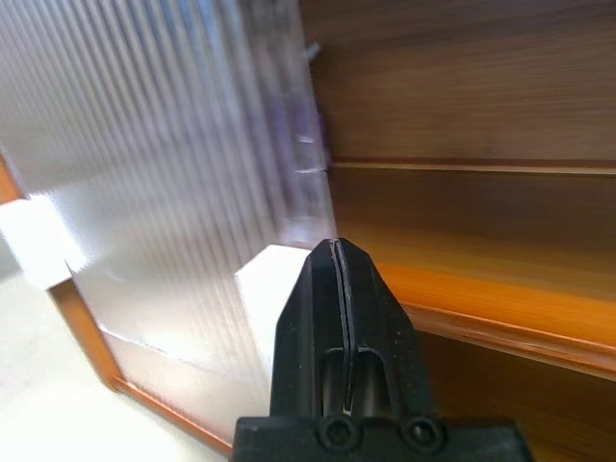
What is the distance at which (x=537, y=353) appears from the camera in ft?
0.883

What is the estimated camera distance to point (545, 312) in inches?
10.79

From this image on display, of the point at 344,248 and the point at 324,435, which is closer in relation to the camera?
the point at 324,435

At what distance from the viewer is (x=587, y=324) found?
261 millimetres

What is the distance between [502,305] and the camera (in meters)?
0.289

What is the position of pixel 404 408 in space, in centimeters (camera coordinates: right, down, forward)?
(1.7, 3.1, 6.5)

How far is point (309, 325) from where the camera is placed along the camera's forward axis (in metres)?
0.075

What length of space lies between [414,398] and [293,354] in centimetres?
2.2

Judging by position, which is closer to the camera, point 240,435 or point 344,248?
point 240,435

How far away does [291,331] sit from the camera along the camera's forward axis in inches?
2.92

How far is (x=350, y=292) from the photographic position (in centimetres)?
8.0

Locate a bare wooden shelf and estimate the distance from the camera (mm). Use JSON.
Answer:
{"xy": [481, 290], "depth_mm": 296}

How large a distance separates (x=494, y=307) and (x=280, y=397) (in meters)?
0.276

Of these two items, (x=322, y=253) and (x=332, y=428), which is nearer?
(x=332, y=428)

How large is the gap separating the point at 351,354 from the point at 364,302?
11mm

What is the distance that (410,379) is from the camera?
6.6 centimetres

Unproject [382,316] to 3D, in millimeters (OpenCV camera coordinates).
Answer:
(16, 17, 76)
